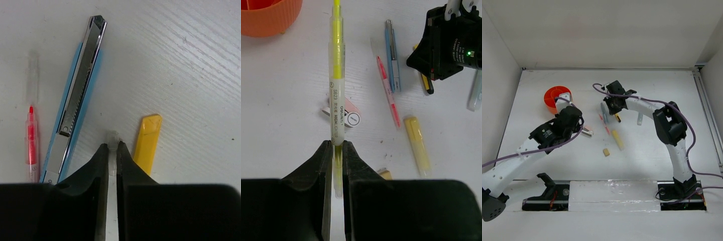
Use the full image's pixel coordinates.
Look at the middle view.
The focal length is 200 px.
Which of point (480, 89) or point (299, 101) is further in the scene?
point (480, 89)

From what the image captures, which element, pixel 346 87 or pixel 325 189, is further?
pixel 346 87

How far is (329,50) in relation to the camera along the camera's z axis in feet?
0.38

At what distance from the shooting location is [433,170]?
1.299 ft

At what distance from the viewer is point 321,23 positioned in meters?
0.34

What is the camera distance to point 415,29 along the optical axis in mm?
400

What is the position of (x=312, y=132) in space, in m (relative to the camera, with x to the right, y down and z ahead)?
(-0.085, 0.021, 0.331)

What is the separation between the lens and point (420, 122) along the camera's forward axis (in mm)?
393

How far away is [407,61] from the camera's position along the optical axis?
14.88 inches

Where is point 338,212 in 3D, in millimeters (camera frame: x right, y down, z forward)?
(-40, 161, 337)

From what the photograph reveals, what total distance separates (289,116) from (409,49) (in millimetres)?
262

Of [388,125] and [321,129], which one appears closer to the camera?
[321,129]

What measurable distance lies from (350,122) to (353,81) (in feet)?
0.26

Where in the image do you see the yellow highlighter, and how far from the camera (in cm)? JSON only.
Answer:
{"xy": [336, 75], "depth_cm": 12.3}

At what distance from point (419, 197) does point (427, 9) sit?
0.46 meters

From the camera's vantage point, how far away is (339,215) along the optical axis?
1.106 ft

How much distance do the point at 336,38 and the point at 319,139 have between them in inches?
9.44

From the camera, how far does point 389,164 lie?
36.9 cm
